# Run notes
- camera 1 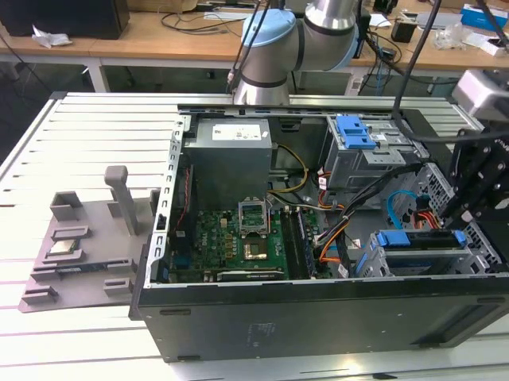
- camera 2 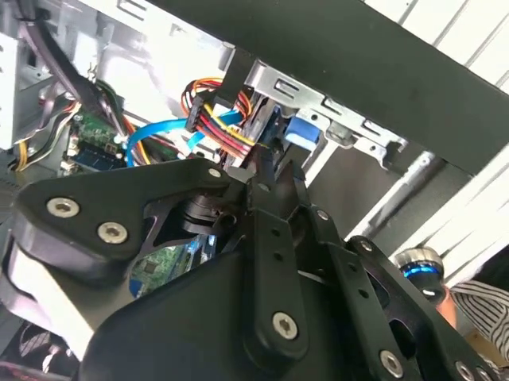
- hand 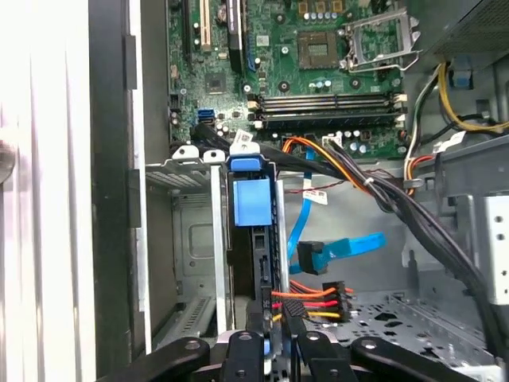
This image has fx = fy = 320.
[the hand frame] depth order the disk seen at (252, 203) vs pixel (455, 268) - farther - pixel (455, 268)
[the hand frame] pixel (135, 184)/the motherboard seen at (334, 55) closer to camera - pixel (135, 184)
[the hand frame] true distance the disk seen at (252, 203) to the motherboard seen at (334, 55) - 229 mm
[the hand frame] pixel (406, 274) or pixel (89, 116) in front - pixel (89, 116)
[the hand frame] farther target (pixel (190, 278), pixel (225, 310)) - pixel (190, 278)
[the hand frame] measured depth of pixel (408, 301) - 323 mm
